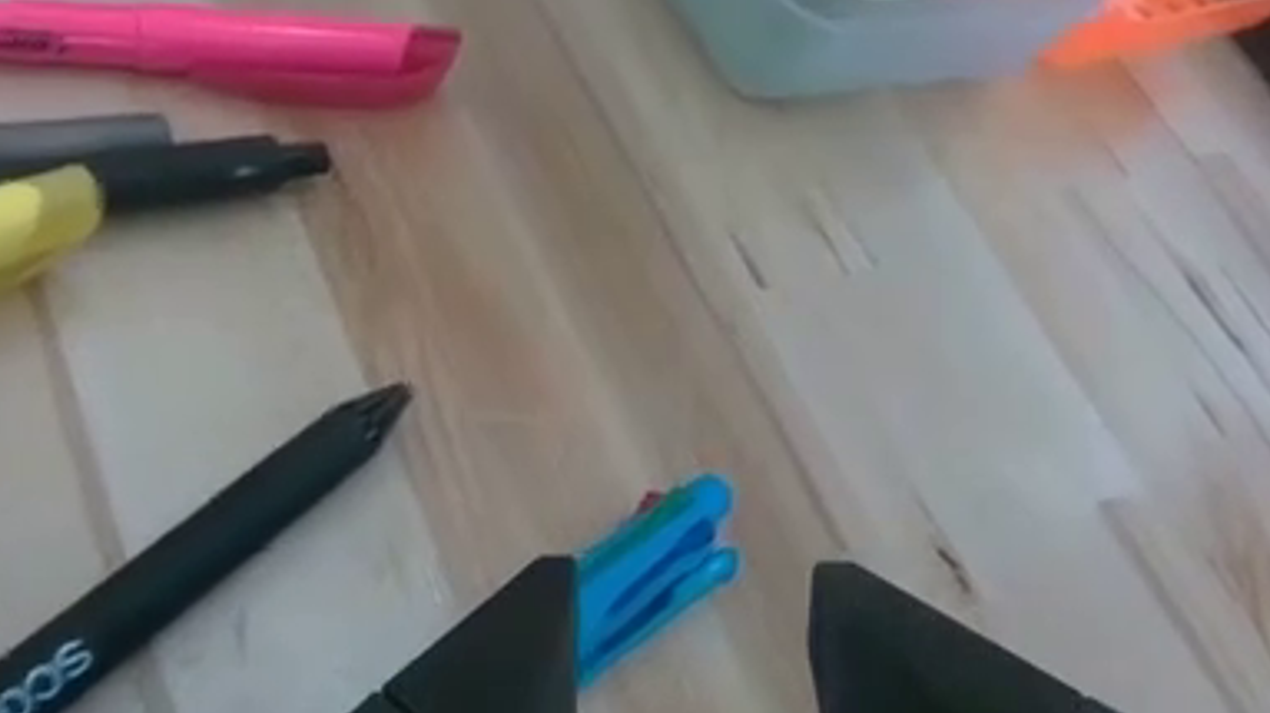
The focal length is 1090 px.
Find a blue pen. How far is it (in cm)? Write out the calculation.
Pixel: (644, 572)
Opposite edges: (613, 529), (676, 614)
Size in pixels = √((676 − 613)² + (614 − 529)²) = 106 px
Actual size ≈ 1.8 cm
Depth = focal length × actual size ÷ size in pixels = 1090 × 1.8 ÷ 106 = 18.5 cm
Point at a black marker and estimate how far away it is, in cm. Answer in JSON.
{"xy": [130, 625], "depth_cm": 13.9}
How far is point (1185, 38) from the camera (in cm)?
39.4
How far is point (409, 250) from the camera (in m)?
0.198
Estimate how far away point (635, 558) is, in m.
0.173
